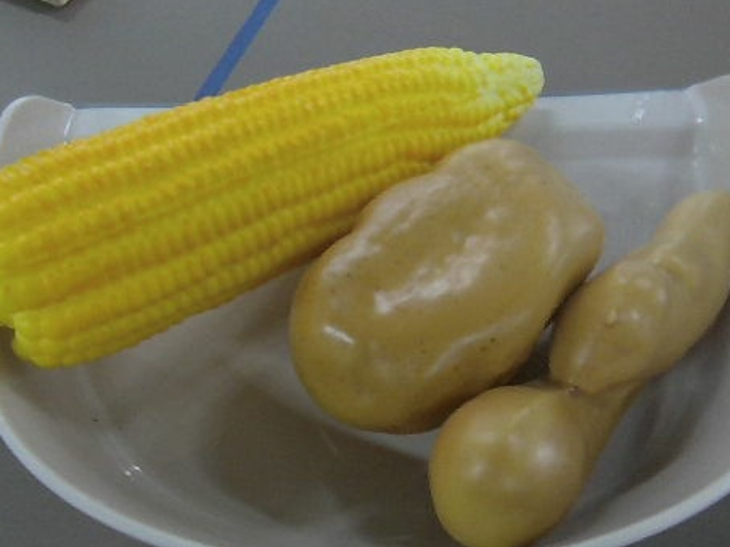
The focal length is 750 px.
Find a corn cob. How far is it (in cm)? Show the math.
Position in the image: (119, 232)
Endpoints: (156, 113), (224, 301)
Size in pixels = sqrt((224 - 156)**2 + (301 - 113)**2) = 200 px
Physical size ~ 4.9 cm
Distance from the camera = focal length * physical size / size in pixels = 750 * 4.9 / 200 = 18.4 cm
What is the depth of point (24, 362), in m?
0.189
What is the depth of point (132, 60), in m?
0.416
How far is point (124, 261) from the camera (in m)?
0.178
